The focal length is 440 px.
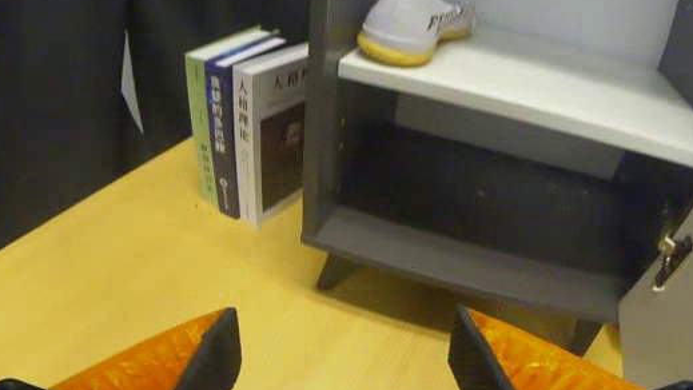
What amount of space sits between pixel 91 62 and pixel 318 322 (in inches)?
25.74

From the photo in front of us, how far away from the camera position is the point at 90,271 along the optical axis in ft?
1.738

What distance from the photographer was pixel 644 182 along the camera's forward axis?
1.517 ft

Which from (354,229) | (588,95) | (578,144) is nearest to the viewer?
(588,95)

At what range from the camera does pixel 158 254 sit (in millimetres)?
569

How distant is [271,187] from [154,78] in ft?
1.288

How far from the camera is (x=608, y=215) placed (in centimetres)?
49.8

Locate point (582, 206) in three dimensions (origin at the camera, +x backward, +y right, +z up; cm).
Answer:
(-51.4, 30.7, -2.4)

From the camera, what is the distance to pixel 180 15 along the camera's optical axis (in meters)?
0.693

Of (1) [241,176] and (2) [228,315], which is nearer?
(2) [228,315]

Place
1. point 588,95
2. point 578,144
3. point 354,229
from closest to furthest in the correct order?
point 588,95 < point 354,229 < point 578,144

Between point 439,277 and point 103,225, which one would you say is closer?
point 439,277

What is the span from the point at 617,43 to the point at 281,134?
45.8 centimetres

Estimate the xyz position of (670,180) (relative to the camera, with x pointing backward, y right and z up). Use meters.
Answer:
(-0.378, 0.348, 0.006)

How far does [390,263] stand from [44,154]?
2.295ft

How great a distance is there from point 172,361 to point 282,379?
14.68 inches

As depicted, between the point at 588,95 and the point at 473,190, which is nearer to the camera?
the point at 588,95

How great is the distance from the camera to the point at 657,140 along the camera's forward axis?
0.290m

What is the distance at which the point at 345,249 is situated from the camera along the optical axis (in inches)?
17.18

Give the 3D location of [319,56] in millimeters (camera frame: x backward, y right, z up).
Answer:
(-318, -21, 120)

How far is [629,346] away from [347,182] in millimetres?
375

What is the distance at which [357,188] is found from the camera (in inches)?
20.52

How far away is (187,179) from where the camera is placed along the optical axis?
2.319ft
